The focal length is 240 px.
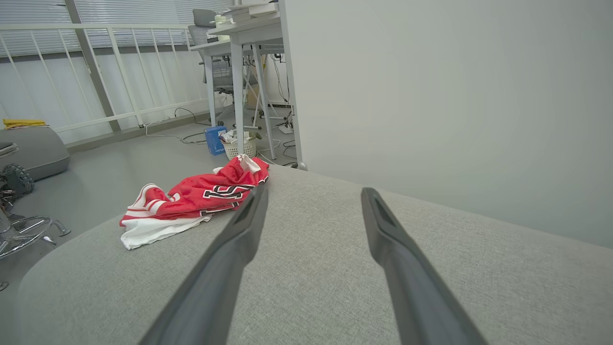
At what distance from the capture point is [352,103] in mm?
648

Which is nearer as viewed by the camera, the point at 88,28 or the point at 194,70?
the point at 88,28

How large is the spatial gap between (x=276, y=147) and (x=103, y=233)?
1474 millimetres

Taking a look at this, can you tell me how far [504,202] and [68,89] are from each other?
10.347 ft

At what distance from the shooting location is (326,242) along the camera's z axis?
1.015 feet

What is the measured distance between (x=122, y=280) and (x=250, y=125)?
237.3 centimetres

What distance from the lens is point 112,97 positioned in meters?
2.330

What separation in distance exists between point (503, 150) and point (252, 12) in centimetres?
90.6

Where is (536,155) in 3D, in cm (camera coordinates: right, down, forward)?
(43.5, -3.0, 42.8)

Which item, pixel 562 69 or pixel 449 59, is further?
pixel 449 59

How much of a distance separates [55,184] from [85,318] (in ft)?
6.605

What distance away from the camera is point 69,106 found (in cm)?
210.2

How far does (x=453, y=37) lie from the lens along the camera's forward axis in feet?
1.453

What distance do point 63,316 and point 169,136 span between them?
8.516ft

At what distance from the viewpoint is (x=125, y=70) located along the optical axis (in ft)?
7.695

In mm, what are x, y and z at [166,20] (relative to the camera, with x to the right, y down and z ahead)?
(-1488, -1623, 2462)

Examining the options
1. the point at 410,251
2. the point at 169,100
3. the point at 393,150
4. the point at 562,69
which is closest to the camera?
the point at 410,251

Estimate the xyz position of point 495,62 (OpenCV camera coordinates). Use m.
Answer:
(0.347, -0.199, 0.416)

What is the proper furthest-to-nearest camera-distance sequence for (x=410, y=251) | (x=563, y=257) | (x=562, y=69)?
(x=562, y=69), (x=563, y=257), (x=410, y=251)

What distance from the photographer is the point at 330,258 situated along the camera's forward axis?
0.931 ft

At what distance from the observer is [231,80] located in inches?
100.26

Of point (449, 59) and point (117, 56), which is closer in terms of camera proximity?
point (449, 59)

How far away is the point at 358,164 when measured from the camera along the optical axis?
0.717 meters
